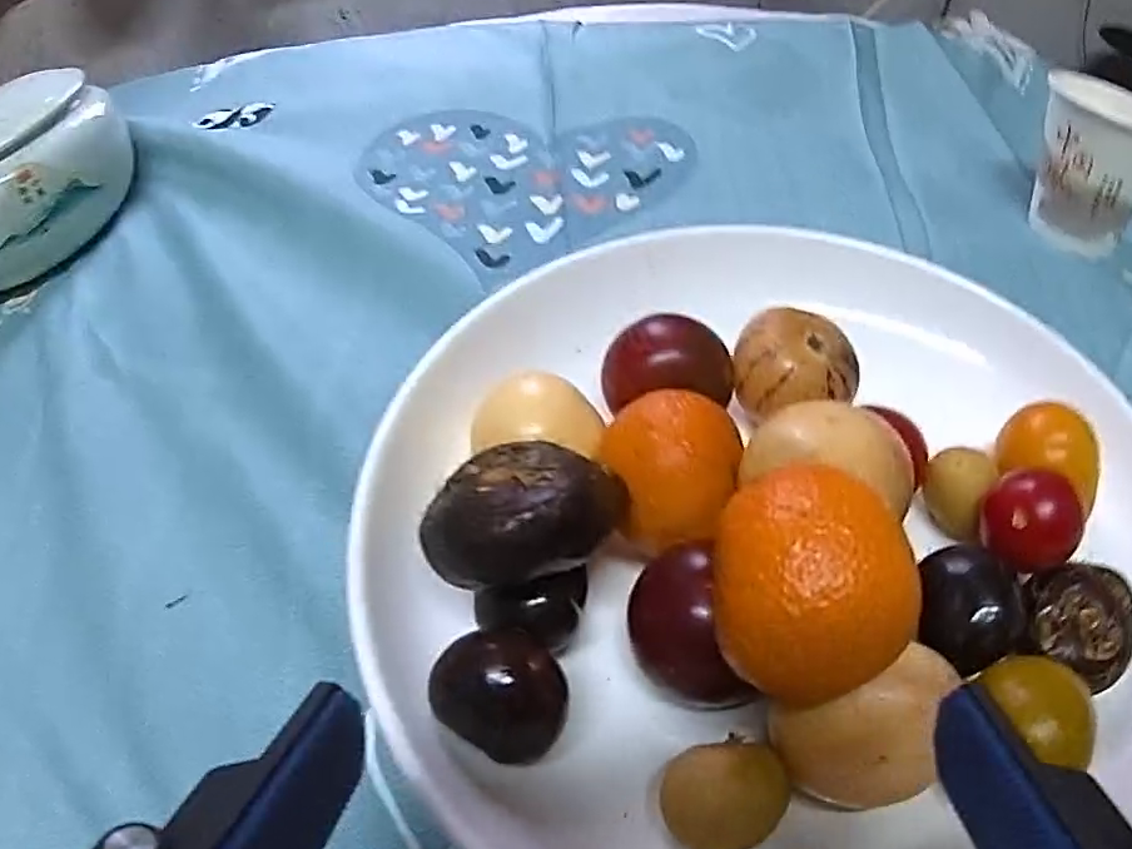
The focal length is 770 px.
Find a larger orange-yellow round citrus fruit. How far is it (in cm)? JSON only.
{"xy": [817, 570], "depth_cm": 13.4}
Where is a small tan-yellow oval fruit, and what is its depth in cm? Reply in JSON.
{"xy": [858, 751], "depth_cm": 15.4}
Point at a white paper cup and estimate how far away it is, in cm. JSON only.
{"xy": [1101, 135], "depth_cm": 29.5}
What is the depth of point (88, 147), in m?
0.29
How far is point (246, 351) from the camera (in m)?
0.27
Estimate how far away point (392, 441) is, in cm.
20.1
